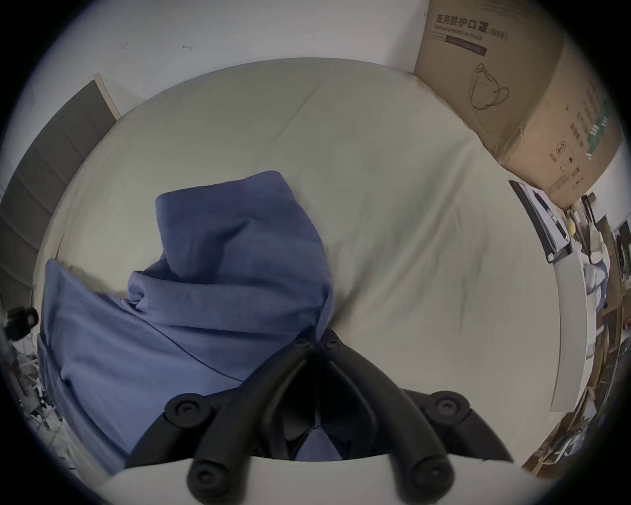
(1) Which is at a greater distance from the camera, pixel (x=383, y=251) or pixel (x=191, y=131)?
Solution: Pixel (x=191, y=131) is the more distant one.
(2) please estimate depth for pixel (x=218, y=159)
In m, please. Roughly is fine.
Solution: The depth is 0.18 meters.
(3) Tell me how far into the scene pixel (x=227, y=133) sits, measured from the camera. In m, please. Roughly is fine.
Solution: It's about 0.20 meters away.
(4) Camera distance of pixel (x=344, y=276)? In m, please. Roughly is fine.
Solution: About 0.13 meters.
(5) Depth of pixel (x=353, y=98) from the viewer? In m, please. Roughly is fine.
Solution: The depth is 0.25 meters.
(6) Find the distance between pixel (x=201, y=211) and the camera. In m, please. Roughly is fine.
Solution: 0.12 meters.
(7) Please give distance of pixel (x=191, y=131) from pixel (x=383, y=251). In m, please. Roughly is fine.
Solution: About 0.32 meters apart.
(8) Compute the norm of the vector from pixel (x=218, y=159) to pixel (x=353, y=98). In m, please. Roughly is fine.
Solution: ~0.25 meters
